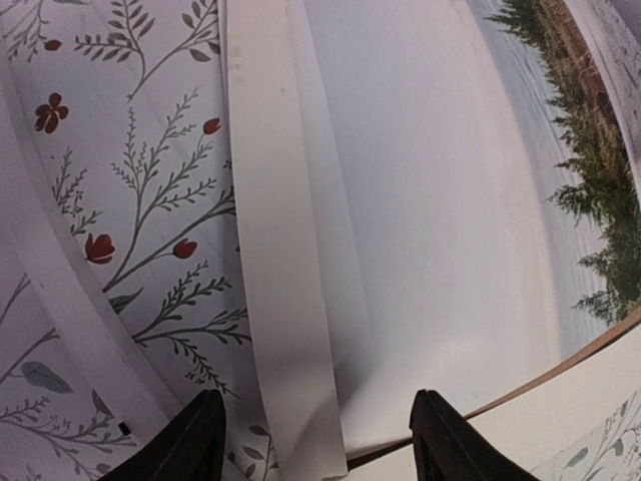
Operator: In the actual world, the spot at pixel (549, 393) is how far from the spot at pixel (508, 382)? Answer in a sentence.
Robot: They're about 3.6 cm apart.
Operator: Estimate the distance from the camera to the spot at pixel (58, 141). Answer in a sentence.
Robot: It's about 10.0 cm away.
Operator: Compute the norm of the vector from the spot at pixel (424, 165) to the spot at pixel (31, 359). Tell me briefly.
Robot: 16.8 cm
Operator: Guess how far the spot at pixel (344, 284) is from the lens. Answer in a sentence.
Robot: It's roughly 11.6 cm from the lens.
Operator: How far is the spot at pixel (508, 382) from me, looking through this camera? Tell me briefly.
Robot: 12.8 cm.
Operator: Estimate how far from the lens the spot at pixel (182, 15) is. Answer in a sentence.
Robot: The spot at pixel (182, 15) sits about 11.5 cm away.
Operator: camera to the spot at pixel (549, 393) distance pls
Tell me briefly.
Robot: Roughly 13.3 cm from the viewpoint.
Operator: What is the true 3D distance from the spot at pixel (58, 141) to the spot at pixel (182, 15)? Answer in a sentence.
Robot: I get 7.1 cm.
